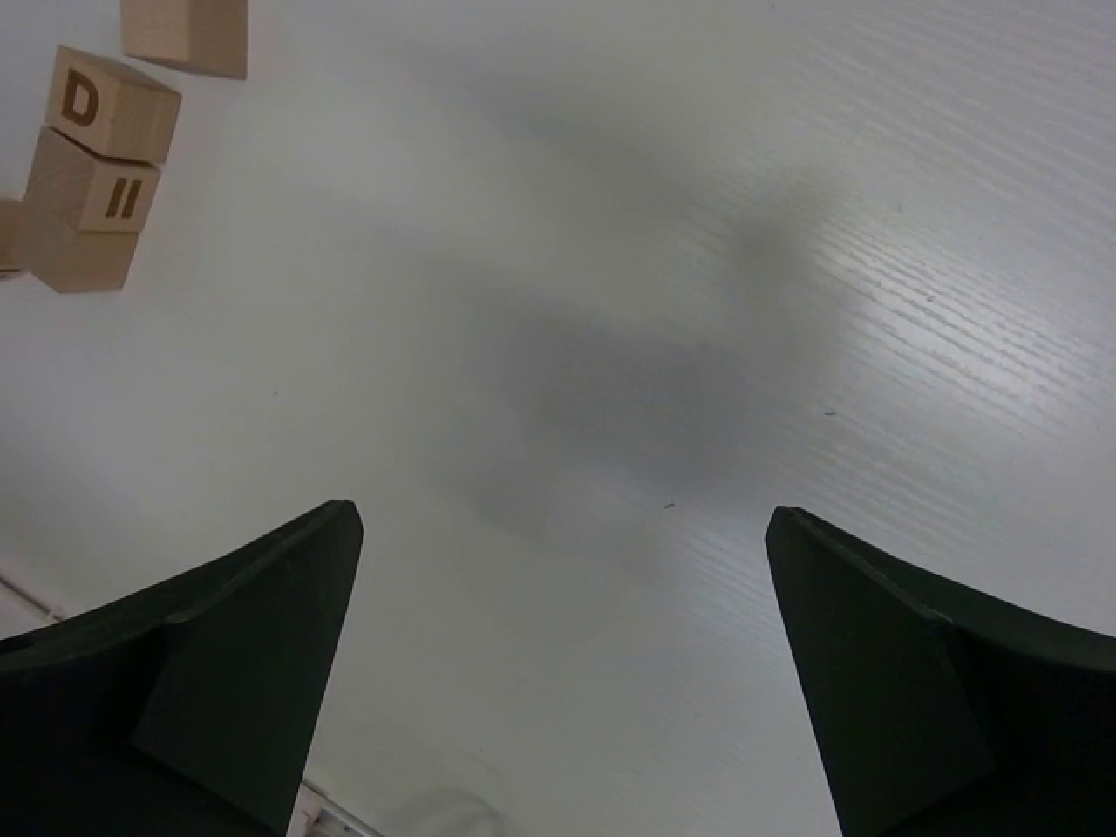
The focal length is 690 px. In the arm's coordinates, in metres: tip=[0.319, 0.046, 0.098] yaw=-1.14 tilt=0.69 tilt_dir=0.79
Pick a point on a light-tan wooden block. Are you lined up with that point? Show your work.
Light-tan wooden block: pixel (107, 105)
Spot straight below the gripper: (645, 419)
Error right in the image ≈ -0.200 m
Error up in the image ≈ 0.115 m
Image right, in the arm's axes = (cos(yaw), sin(yaw)) = (cos(-1.14), sin(-1.14)) = (0.418, -0.909)
Image up, in the arm's axes = (-sin(yaw), cos(yaw)) = (0.909, 0.418)
Move = error right × image right + error up × image up = -0.200 × (0.418, -0.909) + 0.115 × (0.909, 0.418) = (0.021, 0.230) m
New position = tip + move = (0.319, 0.046) + (0.021, 0.230) = (0.340, 0.276) m
Length of the move = √(0.021² + 0.230²) = 0.231 m
Lined up (within 0.02 m)? 0.231 ≥ 0.02, so no
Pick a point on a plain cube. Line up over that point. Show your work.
Plain cube: pixel (98, 192)
Spot straight below the gripper: (645, 419)
Error right in the image ≈ -0.214 m
Error up in the image ≈ 0.085 m
Image right, in the arm's axes = (cos(yaw), sin(yaw)) = (cos(-1.14), sin(-1.14)) = (0.418, -0.909)
Image up, in the arm's axes = (-sin(yaw), cos(yaw)) = (0.909, 0.418)
Move = error right × image right + error up × image up = -0.214 × (0.418, -0.909) + 0.085 × (0.909, 0.418) = (-0.012, 0.230) m
New position = tip + move = (0.319, 0.046) + (-0.012, 0.230) = (0.307, 0.276) m
Length of the move = √((-0.012)² + 0.230²) = 0.230 m
Already lined up (within 0.02 m)? 0.230 ≥ 0.02, so no
